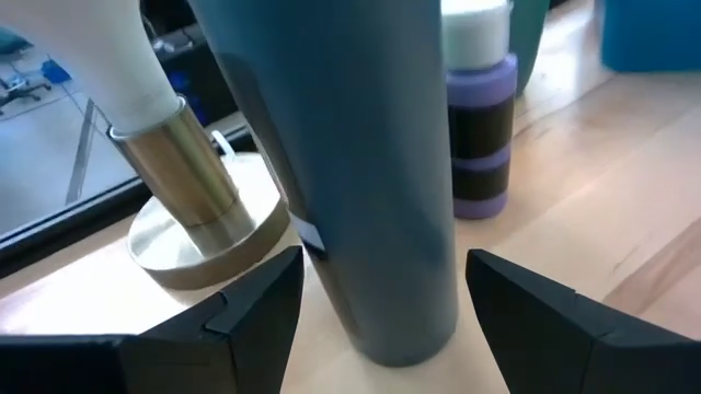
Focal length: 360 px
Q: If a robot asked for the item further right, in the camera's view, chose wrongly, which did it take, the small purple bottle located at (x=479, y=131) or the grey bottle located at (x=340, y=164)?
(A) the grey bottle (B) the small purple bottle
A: A
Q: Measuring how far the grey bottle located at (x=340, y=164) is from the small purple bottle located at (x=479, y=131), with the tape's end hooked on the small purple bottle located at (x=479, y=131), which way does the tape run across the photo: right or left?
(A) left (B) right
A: A
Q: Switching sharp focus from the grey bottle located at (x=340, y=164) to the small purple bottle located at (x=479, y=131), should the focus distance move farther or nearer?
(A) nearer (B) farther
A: B
